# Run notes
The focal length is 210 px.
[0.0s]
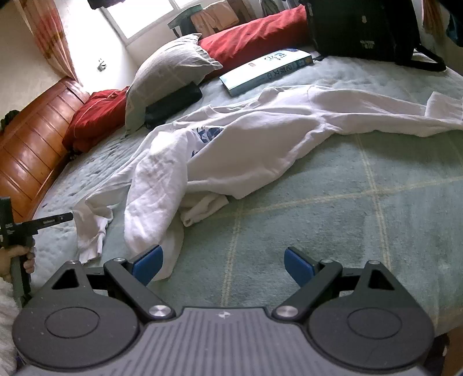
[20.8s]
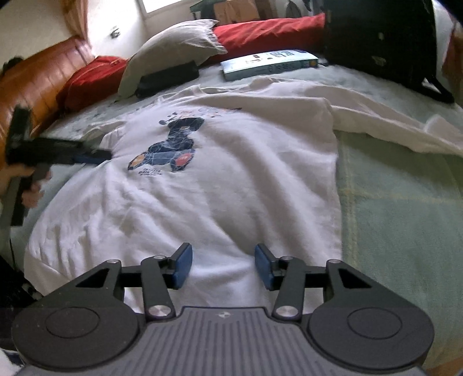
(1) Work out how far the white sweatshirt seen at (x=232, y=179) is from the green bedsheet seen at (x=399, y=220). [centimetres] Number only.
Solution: 16.5
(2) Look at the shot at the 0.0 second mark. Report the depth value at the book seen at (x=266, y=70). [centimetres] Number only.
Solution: 49.5
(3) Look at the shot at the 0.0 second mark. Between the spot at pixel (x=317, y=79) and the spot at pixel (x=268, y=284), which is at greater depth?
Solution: spot at pixel (x=317, y=79)
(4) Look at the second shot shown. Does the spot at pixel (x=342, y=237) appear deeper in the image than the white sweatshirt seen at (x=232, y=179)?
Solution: nope
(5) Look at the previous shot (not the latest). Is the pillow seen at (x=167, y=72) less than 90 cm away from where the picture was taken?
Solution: yep
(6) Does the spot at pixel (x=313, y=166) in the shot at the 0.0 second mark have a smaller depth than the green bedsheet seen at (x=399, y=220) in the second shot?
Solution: nope
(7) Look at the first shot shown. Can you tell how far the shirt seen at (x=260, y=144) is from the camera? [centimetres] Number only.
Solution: 26.8
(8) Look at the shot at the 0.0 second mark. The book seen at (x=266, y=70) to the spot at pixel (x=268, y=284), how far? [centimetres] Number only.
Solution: 52.5
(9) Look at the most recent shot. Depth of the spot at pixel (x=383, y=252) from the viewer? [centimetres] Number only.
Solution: 13.0
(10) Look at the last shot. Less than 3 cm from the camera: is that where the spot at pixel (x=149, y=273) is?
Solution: nope
